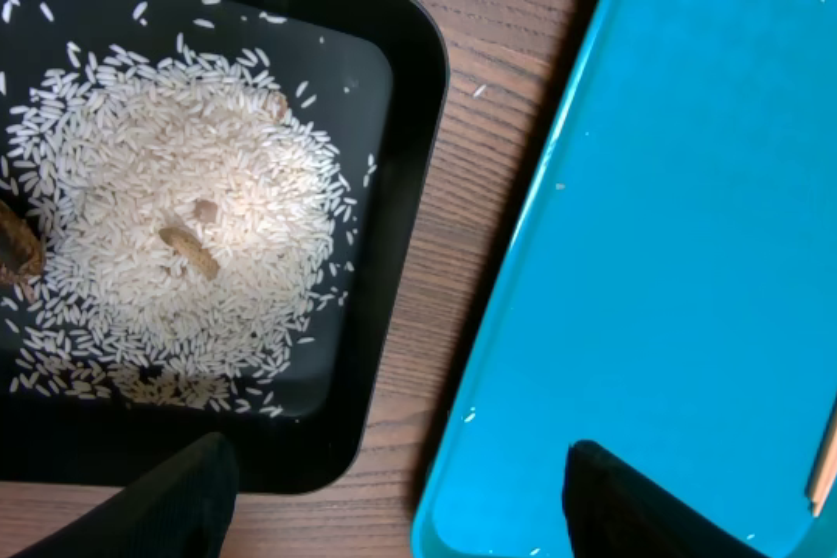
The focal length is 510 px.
[request] Horizontal alignment with the teal tray near x=680, y=233 requires moving which way, left or right? Tell me briefly.
[reply] My answer: right.
[request] What depth would a depth sensor at the camera report for the black tray near x=382, y=310? No need to be exact. Tell me briefly.
[reply] That's 20 centimeters.
[request] What distance separates the teal tray near x=680, y=233 from the camera? No need to be exact. Tell me briefly.
[reply] Roughly 25 centimeters.
